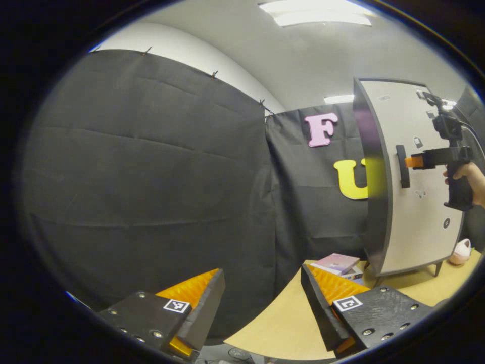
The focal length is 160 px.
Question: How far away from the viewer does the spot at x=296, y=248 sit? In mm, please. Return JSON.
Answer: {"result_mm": 1046}

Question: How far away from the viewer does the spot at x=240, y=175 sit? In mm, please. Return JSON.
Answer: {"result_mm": 1064}

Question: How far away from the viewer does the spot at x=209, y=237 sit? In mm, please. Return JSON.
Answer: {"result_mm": 779}

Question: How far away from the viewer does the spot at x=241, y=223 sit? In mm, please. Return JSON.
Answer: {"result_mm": 975}

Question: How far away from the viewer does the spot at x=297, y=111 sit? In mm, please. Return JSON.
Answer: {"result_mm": 1371}

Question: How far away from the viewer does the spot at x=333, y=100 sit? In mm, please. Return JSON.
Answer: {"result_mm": 2678}

